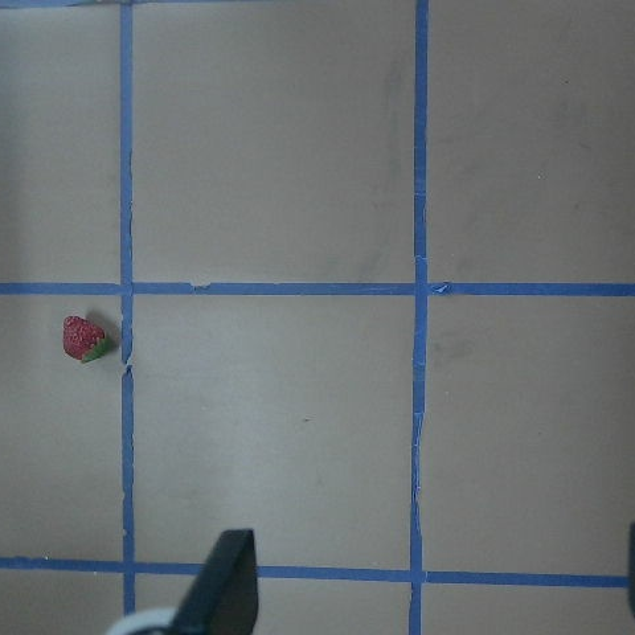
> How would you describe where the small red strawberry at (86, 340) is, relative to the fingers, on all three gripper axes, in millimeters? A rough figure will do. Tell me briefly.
Looks like 258 millimeters left, 7 millimeters up and 327 millimeters forward.
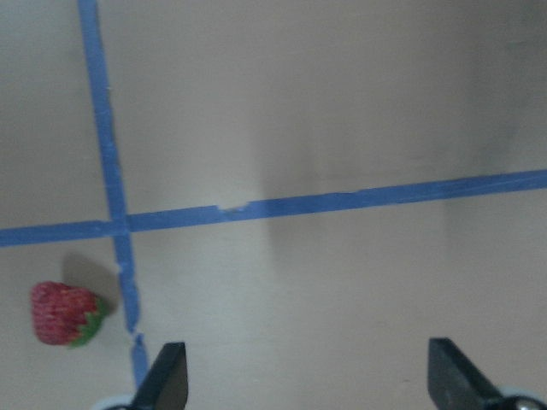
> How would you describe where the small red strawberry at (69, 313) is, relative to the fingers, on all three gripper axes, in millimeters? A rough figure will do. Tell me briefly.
Looks like 114 millimeters left, 1 millimeter up and 35 millimeters forward.
